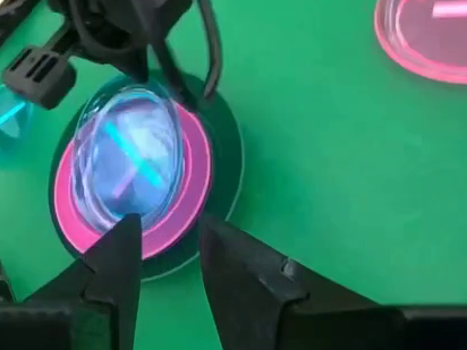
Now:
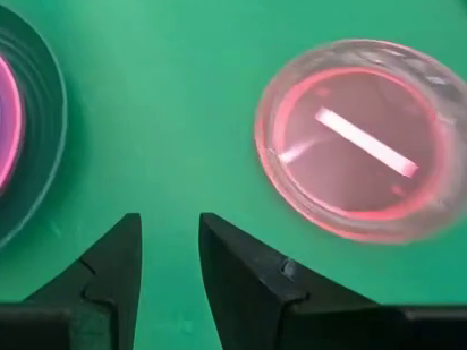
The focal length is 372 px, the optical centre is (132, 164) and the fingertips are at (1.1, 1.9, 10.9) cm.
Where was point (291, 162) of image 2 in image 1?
[411, 42]
